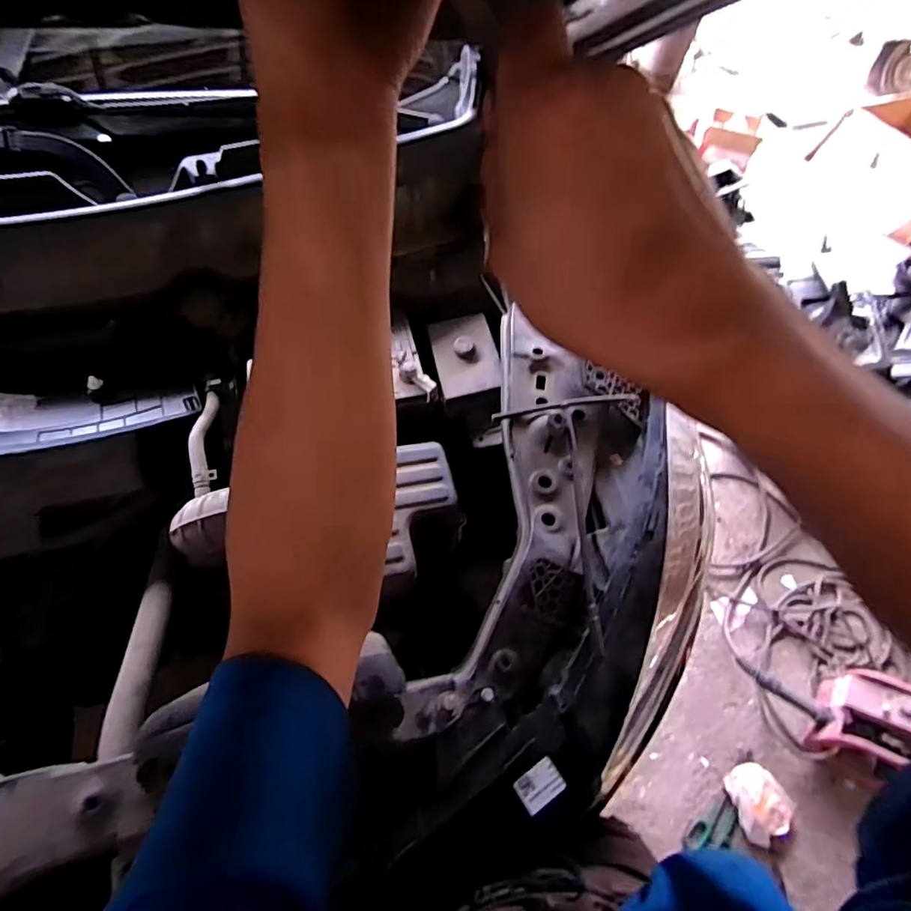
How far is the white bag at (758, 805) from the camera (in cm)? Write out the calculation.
Edge pixels: (741, 763), (778, 841)
True size ~ 21.5 cm
Size in pixels = sqrt((778 - 741)**2 + (841 - 763)**2) = 86 px
Focal length ~ 520 px
Depth = focal length * true size / size in pixels = 520 * 21.5 / 86 = 130.0 cm
